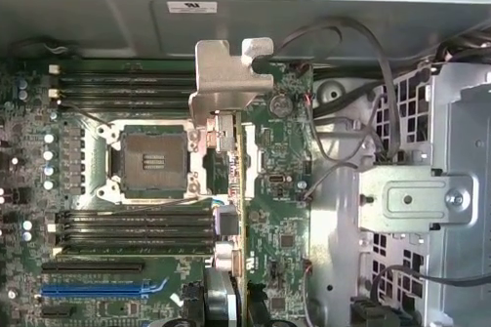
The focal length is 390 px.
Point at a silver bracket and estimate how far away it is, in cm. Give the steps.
Pixel: (405, 199)
Edges: (360, 199), (471, 199)
Apparent span = 471 - 360 = 111 px
Real span: about 8.2 cm
Distance from the camera = focal length * real span / apparent span = 390 * 8.2 / 111 = 28.8 cm
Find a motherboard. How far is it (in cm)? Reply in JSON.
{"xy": [110, 194], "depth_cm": 34.4}
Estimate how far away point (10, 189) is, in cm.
34.0
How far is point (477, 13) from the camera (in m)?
0.222
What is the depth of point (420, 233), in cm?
27.6
